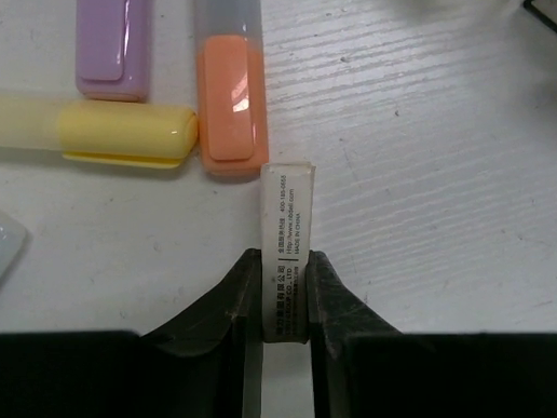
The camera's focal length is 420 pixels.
the surface at [320, 15] distance from viewpoint (cm) ... 15.6
depth of the surface at [132, 220] (cm) ... 15.9
camera depth of the surface at [108, 112] (cm) ... 14.1
depth to the surface at [314, 133] (cm) ... 15.7
line length the surface at [132, 220] to the surface at [108, 112] (cm) ... 4.0
the surface at [81, 242] camera range (cm) ... 16.0
sensor-to-surface at [478, 174] distance (cm) ... 15.6
